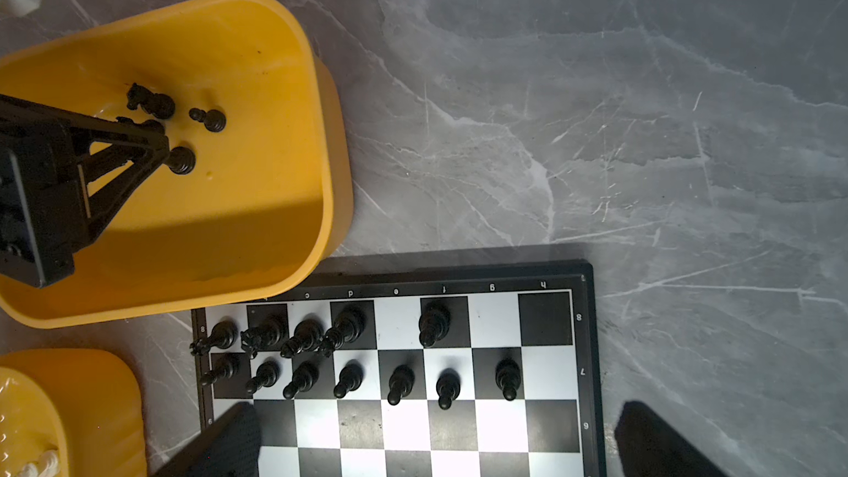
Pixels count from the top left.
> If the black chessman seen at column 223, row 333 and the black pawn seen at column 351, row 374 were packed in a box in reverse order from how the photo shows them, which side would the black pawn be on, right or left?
Left
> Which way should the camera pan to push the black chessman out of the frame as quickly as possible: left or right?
Right
